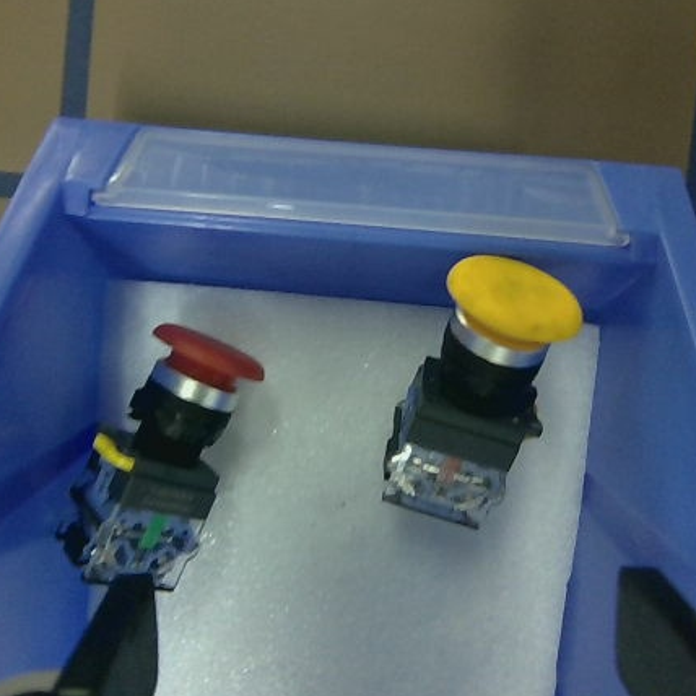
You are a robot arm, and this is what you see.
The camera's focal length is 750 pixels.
In a Ken Burns effect going from the rounded yellow cap near <514, 303> to the red-capped button near <207, 360>, does the view drift right or left?
=> left
If some code reports x(the rounded yellow cap near <514, 303>) > x(the red-capped button near <207, 360>) for this photo, which way across the image, left or right, does its x-axis run?
=> right
